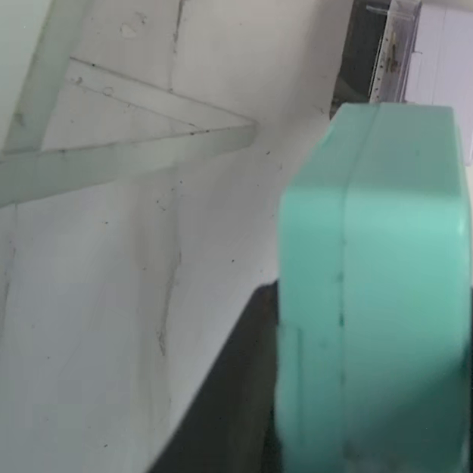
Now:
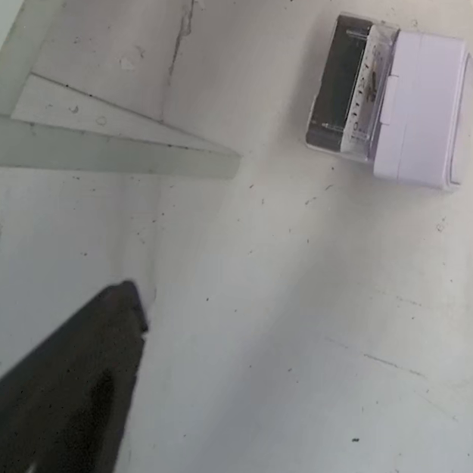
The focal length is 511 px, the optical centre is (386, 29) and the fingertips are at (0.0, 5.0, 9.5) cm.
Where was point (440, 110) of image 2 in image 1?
[465, 87]
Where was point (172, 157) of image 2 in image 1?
[194, 144]
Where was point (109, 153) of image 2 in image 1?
[135, 157]
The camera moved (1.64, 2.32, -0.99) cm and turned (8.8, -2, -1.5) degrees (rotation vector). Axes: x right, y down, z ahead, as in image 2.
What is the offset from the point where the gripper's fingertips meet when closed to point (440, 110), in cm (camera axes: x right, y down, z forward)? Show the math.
Same point in image 1: (465, 87)
Lens distortion: small
Corrected for the turn = (465, 87) rotated by (-8.8, 2, 1.5) degrees = (483, 172)
Disparity in y = 172 − 110 = 62 px
Pixels from centre = 172 − 29 = 143 px
Depth = (focal length × move down − pixels from centre × move ahead) ÷ disparity = (511 × 2.32 − 143 × (-0.99)) ÷ 62 = (1185.52 − (-141.57)) ÷ 62 = 1327.09 ÷ 62 = 21.4 cm
Right of the camera ≈ 2.3 cm
Down from the camera ≈ 3.2 cm
From the fingertips = (right, down, depth) − fingertips = (2.3, 3.2, 21.4) − (0.0, 5.0, 9.5) = (2.3, -1.8, 11.9) cm
Between the fingers? no
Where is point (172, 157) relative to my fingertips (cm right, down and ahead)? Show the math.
Same point in image 1: (194, 144)
Lens distortion: small
Corrected for the turn = (194, 144) rotated by (-8.8, 2, 1.5) degrees = (202, 223)
Disparity in y = 223 − 157 = 66 px
Pixels from centre = 223 − 29 = 194 px
Depth = (focal length × move down − pixels from centre × move ahead) ÷ disparity = (511 × 2.32 − 194 × (-0.99)) ÷ 66 = (1185.52 − (-192.06)) ÷ 66 = 1377.58 ÷ 66 = 20.9 cm
Right of the camera ≈ -8.7 cm
Down from the camera ≈ 4.9 cm
From the fingertips = (right, down, depth) − fingertips = (-8.7, 4.9, 20.9) − (0.0, 5.0, 9.5) = (-8.7, -0.1, 11.4) cm
Between the fingers? no
